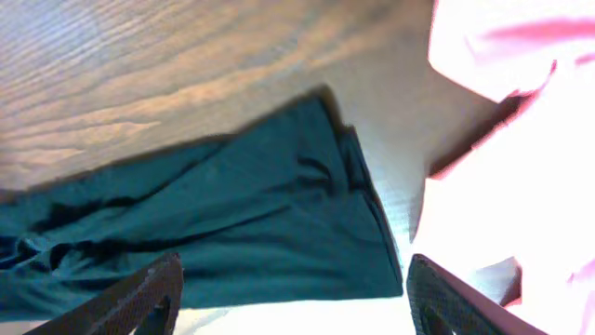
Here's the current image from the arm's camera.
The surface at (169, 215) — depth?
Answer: 290 millimeters
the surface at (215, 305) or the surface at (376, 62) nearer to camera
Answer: the surface at (376, 62)
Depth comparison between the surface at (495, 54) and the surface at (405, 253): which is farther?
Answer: the surface at (405, 253)
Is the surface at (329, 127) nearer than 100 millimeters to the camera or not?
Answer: no
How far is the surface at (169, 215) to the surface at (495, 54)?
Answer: 286 millimeters
